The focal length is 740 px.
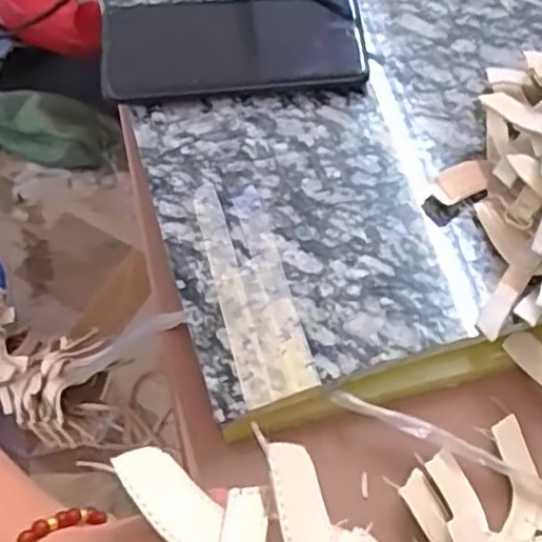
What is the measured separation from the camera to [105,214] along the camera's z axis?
123.5 cm

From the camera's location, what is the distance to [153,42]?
0.465m

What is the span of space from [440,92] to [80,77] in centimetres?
88.3

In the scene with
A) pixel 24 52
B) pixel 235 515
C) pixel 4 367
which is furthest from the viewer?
pixel 24 52

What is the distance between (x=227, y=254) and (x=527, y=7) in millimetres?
270

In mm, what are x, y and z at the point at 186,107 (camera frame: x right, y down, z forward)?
(-50, -99, 448)

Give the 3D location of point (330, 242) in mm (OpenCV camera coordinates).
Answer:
(34, -16, 409)

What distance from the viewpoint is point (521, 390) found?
404 millimetres

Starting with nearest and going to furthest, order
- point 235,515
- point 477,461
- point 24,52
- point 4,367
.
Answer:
point 235,515 → point 477,461 → point 4,367 → point 24,52

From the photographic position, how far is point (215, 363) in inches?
15.07

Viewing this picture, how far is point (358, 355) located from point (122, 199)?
3.164 ft

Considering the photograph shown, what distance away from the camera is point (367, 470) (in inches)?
15.28

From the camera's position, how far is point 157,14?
1.575 ft

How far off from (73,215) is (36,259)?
92mm

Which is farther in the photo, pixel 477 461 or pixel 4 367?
pixel 4 367

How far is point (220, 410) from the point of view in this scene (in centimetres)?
37.3

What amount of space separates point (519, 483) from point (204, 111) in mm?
278

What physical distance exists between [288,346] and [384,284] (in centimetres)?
6.3

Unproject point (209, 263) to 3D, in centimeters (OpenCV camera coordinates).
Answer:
(-3.3, -0.4, 40.7)

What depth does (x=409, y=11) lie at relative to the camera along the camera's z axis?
1.591ft

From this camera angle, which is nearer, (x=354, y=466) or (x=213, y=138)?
(x=354, y=466)

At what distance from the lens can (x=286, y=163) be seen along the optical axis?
1.422 feet

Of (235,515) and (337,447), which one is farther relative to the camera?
(337,447)
